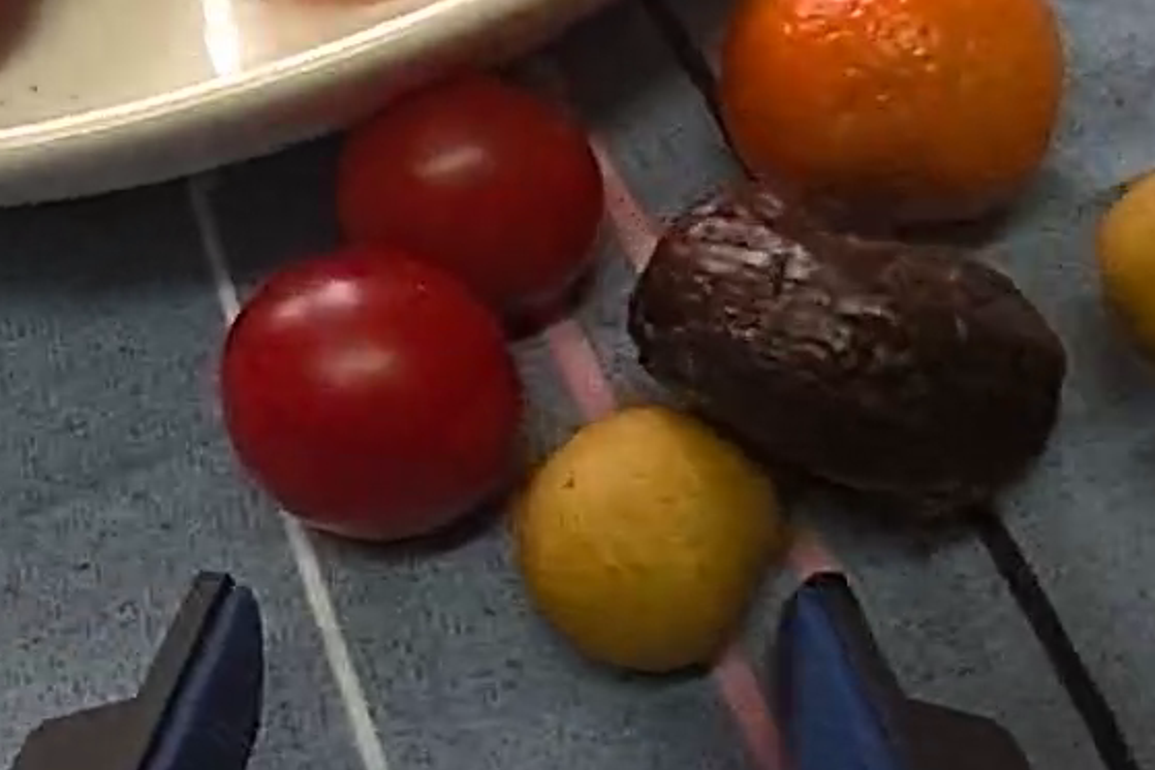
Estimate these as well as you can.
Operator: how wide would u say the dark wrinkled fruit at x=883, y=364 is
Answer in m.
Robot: roughly 0.024 m
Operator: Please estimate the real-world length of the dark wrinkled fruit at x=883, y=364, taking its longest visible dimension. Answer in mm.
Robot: roughly 44 mm
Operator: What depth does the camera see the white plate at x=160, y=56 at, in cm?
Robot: roughly 18.0 cm
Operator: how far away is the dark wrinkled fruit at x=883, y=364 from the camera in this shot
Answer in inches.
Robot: roughly 4.5 in
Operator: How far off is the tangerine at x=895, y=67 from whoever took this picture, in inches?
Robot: roughly 5.4 in
